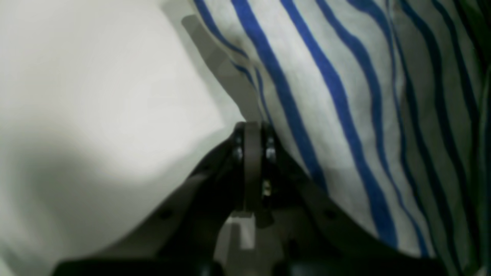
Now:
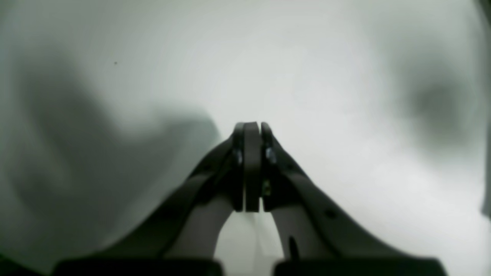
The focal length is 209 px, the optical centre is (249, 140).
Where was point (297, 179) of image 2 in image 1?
on the gripper
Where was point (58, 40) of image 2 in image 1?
out of view
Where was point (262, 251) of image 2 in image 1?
out of view
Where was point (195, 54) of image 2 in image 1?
out of view
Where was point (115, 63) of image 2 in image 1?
out of view
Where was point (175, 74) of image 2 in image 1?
out of view
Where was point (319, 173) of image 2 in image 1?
out of view
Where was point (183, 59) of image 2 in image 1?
out of view
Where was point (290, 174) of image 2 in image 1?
on the gripper
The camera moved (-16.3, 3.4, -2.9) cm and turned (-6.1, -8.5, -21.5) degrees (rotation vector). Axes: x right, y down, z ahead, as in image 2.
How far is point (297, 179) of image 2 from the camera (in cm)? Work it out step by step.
In image 1: it moves with the camera, so can't triangulate
Depth by eye ≈ 7.6 cm
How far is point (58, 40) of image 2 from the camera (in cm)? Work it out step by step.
In image 1: out of view, so can't triangulate
Depth by eye ≈ 18.4 cm
